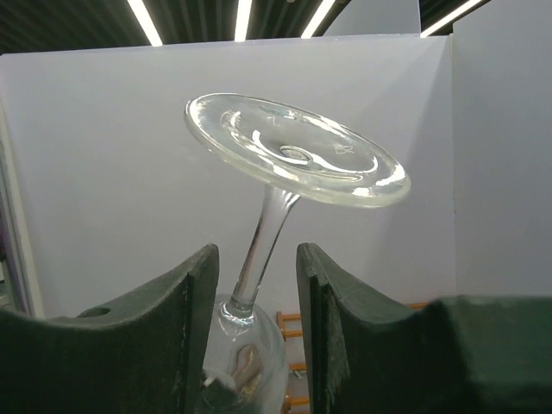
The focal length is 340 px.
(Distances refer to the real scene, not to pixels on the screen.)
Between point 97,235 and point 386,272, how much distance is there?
0.71 metres

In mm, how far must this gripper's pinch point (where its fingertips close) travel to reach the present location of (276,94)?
700

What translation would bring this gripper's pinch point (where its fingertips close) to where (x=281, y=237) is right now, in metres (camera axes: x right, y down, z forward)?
(0.020, 0.050, 0.675)

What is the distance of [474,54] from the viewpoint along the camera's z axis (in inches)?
29.74

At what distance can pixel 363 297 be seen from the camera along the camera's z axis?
0.276 feet

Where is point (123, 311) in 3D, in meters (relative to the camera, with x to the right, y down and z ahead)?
(-0.032, 0.022, 0.071)

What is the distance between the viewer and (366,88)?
2.653 feet

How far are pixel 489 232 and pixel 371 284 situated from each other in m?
0.30

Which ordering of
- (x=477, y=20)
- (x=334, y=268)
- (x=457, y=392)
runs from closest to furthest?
1. (x=457, y=392)
2. (x=334, y=268)
3. (x=477, y=20)

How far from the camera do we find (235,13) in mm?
3180

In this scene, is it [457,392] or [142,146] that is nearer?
[457,392]

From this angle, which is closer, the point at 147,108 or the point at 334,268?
the point at 334,268

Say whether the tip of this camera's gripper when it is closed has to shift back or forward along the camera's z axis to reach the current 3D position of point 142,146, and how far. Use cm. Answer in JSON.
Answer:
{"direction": "forward", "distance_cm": 61.9}

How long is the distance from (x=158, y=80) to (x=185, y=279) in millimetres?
769

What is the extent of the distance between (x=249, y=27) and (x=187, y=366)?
3889 mm

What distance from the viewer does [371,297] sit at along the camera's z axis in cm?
8.5

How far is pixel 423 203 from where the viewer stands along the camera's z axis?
33.76 inches

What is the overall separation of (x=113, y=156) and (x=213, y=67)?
0.995 ft

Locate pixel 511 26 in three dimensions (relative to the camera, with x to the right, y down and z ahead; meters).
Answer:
(0.463, -0.362, 0.661)

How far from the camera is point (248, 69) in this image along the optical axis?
776mm

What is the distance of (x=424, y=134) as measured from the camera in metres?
0.84

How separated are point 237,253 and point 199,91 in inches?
15.12

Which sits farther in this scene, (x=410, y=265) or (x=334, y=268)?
(x=410, y=265)

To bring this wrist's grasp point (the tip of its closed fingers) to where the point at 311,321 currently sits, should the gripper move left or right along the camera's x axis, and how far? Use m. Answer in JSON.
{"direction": "right", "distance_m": 0.019}

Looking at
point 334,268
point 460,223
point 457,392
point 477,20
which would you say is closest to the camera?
point 457,392

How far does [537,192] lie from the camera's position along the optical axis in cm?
64.3

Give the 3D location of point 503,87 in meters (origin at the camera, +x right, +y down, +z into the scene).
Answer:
(0.468, -0.253, 0.692)
